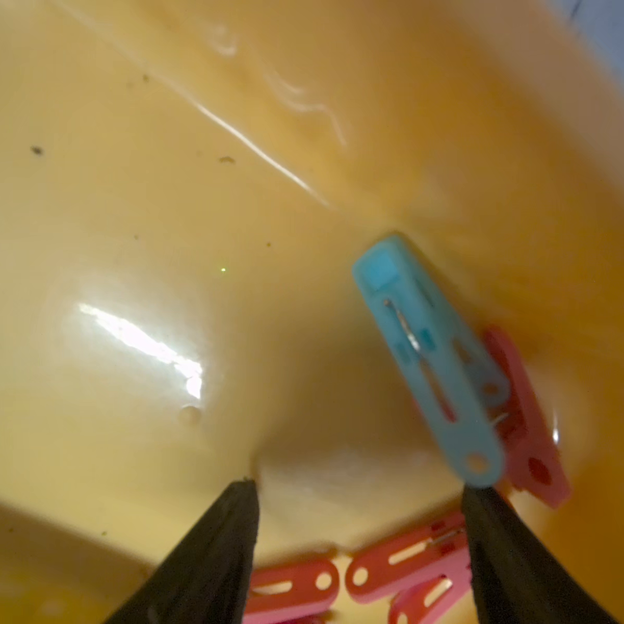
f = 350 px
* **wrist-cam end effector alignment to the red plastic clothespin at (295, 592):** left: 2.0 centimetres, down: 3.2 centimetres
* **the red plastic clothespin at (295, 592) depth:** 10.5 centimetres
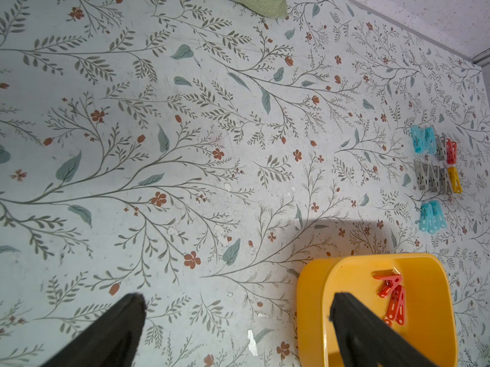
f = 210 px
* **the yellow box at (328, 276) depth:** 23.8 centimetres
